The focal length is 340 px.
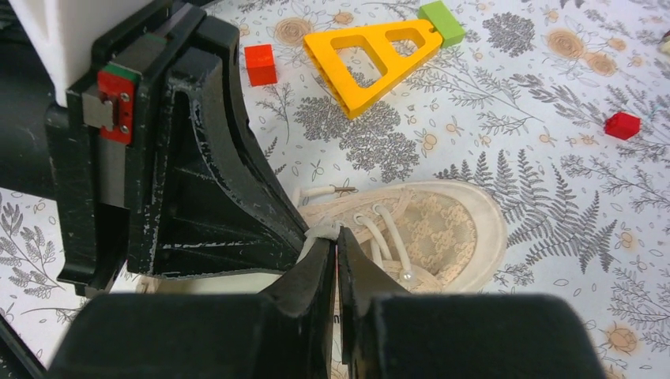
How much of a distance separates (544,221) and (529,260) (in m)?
0.038

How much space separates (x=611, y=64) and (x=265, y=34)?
14.25 inches

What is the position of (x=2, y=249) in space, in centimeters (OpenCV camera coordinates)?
(-25.5, 4.2, 25.7)

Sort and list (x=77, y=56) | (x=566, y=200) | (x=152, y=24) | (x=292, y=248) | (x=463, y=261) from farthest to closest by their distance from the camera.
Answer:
(x=566, y=200) > (x=463, y=261) > (x=292, y=248) > (x=152, y=24) > (x=77, y=56)

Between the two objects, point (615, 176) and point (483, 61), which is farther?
point (483, 61)

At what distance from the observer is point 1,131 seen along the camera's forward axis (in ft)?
0.326

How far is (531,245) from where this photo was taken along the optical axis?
10.96 inches

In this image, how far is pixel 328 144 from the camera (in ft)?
0.996

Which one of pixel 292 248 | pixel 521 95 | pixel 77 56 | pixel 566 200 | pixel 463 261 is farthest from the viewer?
pixel 521 95

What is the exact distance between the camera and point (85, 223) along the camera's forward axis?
4.34 inches

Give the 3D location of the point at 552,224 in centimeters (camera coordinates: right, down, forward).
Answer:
(18.1, 2.6, 28.6)

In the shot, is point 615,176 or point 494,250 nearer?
point 494,250

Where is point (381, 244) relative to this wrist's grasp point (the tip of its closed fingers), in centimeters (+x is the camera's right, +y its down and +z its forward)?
(2.8, 1.4, 6.5)

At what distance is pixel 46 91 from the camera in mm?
101

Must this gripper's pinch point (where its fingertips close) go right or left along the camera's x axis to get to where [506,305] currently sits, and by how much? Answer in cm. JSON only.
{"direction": "right", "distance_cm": 1.7}

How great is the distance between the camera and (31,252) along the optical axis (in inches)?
10.13

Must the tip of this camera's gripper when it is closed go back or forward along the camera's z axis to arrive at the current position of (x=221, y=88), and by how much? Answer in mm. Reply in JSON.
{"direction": "back", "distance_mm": 42}

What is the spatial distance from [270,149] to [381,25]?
16.8 centimetres

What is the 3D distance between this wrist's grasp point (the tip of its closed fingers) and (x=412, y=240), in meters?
0.107

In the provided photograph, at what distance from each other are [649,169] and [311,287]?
37.2 centimetres

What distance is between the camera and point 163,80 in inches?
3.52

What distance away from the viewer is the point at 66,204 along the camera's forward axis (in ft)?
0.344

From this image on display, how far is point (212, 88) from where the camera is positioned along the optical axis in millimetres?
100

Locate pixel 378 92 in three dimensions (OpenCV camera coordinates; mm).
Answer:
(36, -91, 308)

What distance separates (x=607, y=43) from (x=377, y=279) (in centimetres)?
43.5

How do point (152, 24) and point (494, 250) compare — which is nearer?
point (152, 24)

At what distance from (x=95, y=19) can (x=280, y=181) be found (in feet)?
0.684
